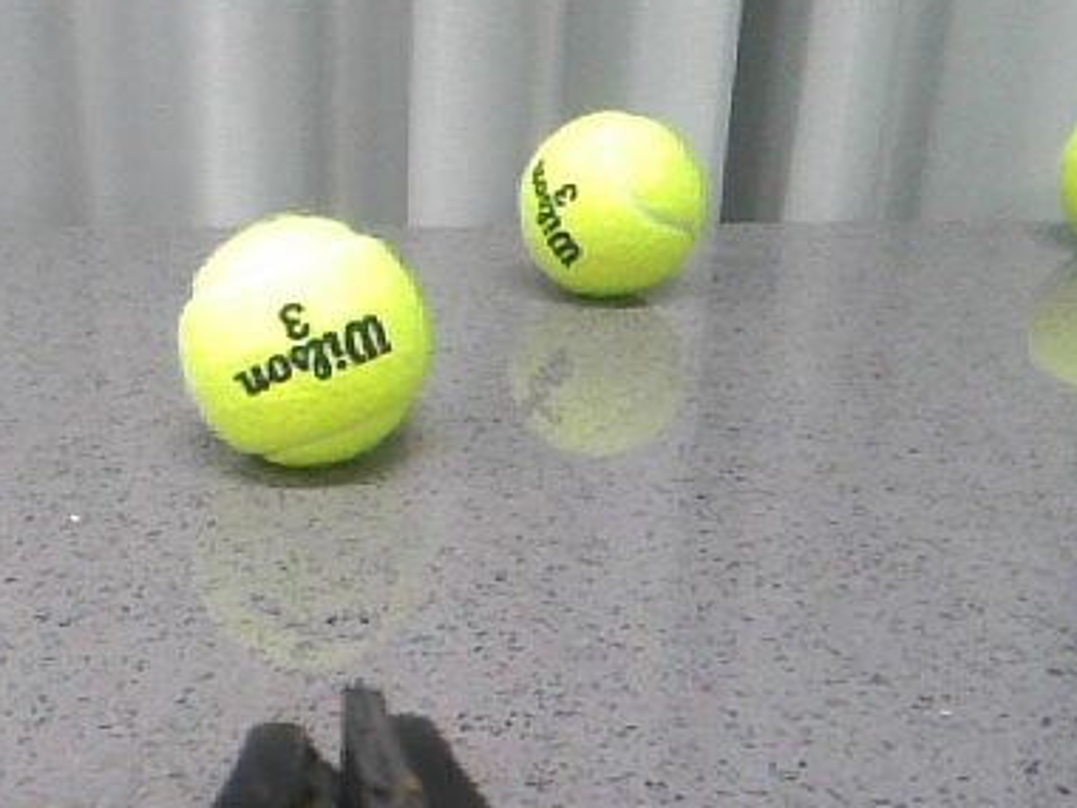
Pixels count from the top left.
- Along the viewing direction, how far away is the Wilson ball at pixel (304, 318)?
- 36.4 cm.
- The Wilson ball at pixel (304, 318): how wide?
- 6.7 cm.
